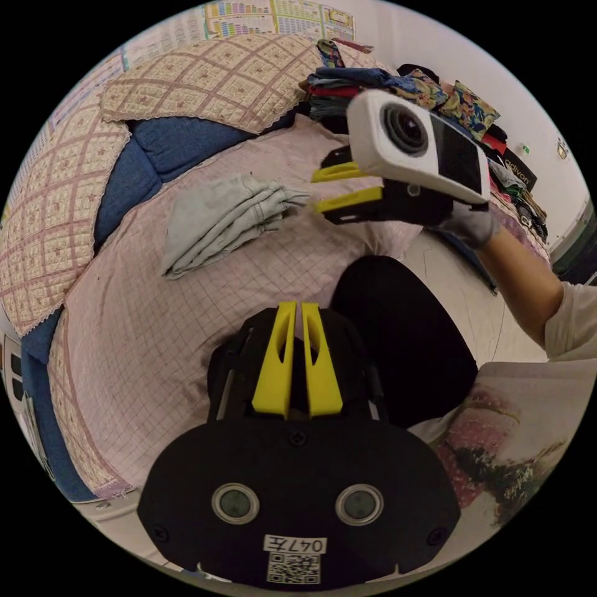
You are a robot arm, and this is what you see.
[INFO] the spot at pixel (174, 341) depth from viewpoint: 0.296 m
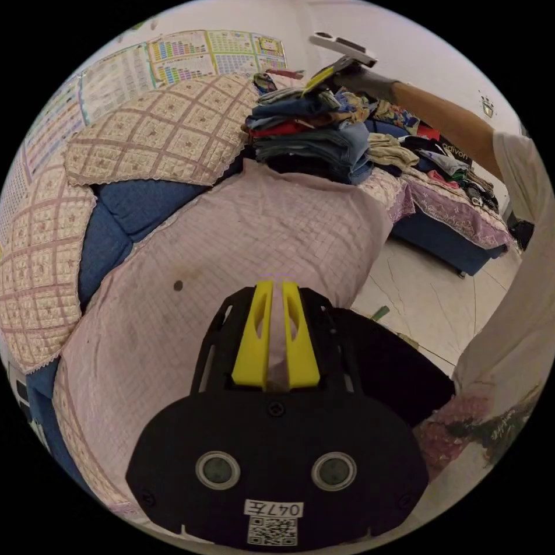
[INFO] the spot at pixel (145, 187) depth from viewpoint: 0.558 m
